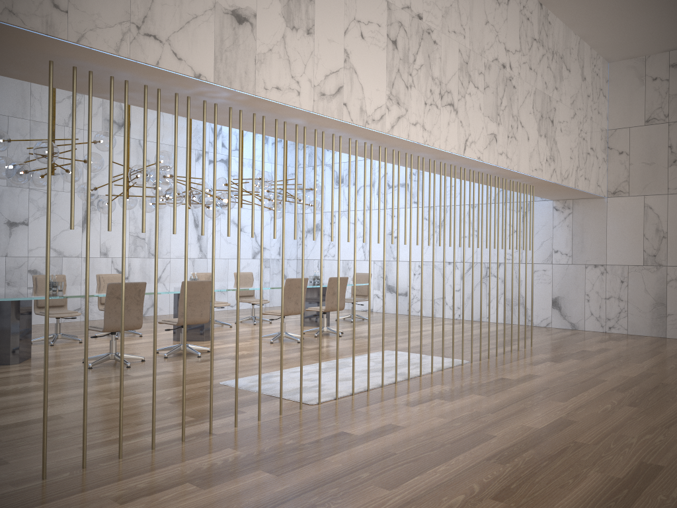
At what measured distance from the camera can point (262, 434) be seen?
14.2 ft

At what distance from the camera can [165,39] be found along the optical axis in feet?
12.2

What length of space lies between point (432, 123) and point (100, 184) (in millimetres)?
8020

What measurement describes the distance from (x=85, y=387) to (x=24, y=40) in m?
2.04

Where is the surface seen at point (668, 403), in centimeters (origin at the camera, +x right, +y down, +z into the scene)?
(309, 140, 549)

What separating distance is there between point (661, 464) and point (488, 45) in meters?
5.15

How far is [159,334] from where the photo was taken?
975 cm

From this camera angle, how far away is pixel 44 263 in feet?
35.9

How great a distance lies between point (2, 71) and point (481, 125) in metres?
5.06

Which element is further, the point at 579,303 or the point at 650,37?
the point at 579,303

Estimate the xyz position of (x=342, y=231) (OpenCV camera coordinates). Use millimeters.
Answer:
(93, -567, 15005)

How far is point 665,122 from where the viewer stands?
33.6 ft

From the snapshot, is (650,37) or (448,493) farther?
(650,37)

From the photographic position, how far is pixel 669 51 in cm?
1024

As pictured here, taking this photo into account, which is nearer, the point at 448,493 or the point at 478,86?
the point at 448,493

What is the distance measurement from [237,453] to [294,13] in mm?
3303

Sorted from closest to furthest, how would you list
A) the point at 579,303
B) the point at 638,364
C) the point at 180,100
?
the point at 180,100 < the point at 638,364 < the point at 579,303

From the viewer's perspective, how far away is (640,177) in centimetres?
1050

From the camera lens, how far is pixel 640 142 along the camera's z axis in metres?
10.5

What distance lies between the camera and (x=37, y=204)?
35.5 ft

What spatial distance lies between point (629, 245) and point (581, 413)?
21.5ft

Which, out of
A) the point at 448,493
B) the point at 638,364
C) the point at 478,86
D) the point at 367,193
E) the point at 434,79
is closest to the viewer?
the point at 448,493

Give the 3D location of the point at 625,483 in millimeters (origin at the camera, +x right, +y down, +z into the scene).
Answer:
(1713, 1366, 3495)
